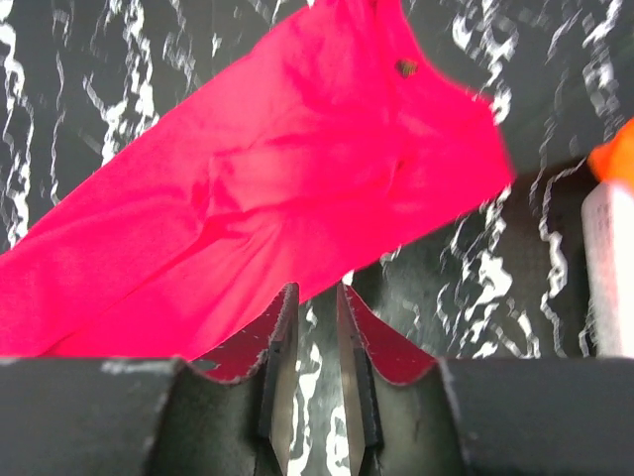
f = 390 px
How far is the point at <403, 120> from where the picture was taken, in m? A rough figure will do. The picture puts the point at <403, 120> at a depth of 0.33m.
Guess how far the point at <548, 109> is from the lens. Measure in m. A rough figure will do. The camera is separated from the point at <548, 109> by 0.33m.
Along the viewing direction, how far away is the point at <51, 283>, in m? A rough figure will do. The depth of the point at <51, 283> is 0.35m.
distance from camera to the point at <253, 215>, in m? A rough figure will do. Relative to the camera, the point at <253, 215> sits at a depth of 0.34m.
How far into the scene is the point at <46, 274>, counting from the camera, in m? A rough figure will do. The camera's distance to the point at <46, 274> comes out to 0.35m.
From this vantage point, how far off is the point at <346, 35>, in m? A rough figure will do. In this image, the depth of the point at <346, 35> is roughly 0.33m.
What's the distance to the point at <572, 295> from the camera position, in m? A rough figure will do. The range from the camera to the point at <572, 295> is 0.33m.
